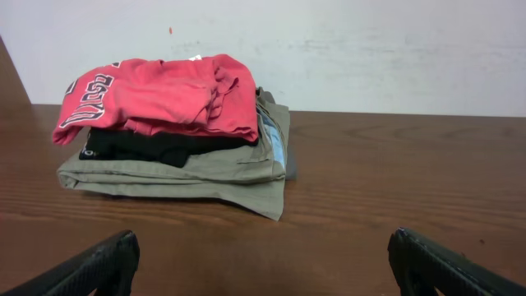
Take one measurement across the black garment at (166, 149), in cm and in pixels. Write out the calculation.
Actual size: about 3.8 cm
Edge pixels: (166, 164), (168, 133)
Size in pixels = sqrt((168 - 166)^2 + (164 - 133)^2) = 31 px
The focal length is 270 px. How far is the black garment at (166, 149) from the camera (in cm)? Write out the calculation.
Depth = focal length * actual size / size in pixels = 270 * 3.8 / 31 = 33.1 cm
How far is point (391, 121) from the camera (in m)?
0.58
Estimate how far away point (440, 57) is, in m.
0.55
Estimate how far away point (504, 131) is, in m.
0.56
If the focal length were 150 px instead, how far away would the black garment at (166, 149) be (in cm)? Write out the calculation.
Depth = focal length * actual size / size in pixels = 150 * 3.8 / 31 = 18.4 cm
